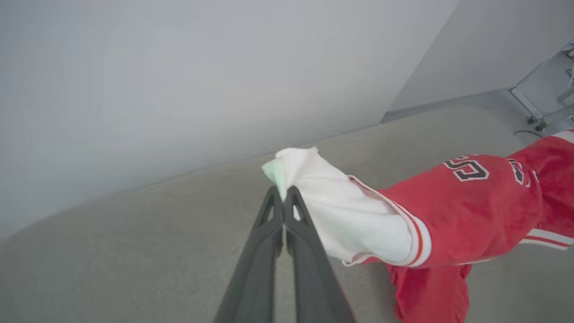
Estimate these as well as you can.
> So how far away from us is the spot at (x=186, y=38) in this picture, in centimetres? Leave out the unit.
30.8
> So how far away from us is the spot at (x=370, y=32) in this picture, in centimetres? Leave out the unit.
40.0
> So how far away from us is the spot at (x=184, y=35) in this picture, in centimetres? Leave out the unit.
30.3
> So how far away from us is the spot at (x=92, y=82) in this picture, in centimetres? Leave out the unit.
28.9
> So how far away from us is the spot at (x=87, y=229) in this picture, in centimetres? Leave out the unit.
30.9
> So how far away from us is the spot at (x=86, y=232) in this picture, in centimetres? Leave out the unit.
30.7
